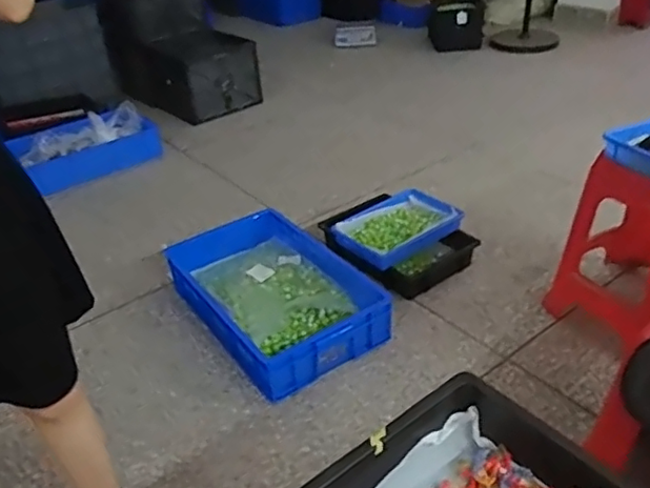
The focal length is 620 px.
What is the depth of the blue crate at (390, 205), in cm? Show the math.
Edges: (331, 232), (463, 213)
True span ≈ 42.6 cm
Apparent span = √((463 - 331)² + (232 - 213)²) = 133 px
Distance from the camera = focal length × true span / apparent span = 620 × 42.6 / 133 = 198.6 cm
